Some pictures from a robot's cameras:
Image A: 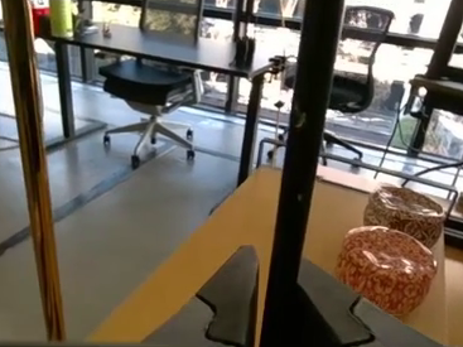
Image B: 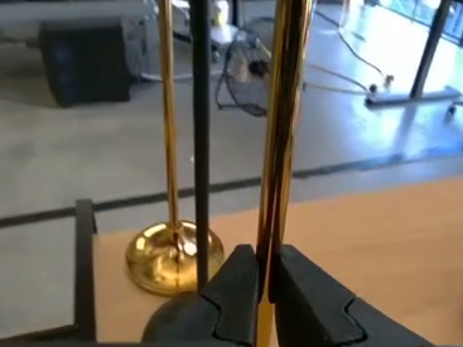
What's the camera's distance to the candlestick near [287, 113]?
0.09 metres
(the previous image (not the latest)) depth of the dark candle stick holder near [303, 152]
0.07 metres
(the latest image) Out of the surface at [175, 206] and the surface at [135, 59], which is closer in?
the surface at [175, 206]
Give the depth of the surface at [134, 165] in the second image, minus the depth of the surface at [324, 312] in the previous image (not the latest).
2.01 metres
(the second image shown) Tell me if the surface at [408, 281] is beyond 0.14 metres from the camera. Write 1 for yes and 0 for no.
1
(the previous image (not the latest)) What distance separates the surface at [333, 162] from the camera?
2.94 metres
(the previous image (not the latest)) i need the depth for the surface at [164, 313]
0.25 metres
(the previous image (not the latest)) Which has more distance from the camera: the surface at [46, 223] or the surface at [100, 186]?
the surface at [100, 186]
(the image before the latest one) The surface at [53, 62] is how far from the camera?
3.55 metres
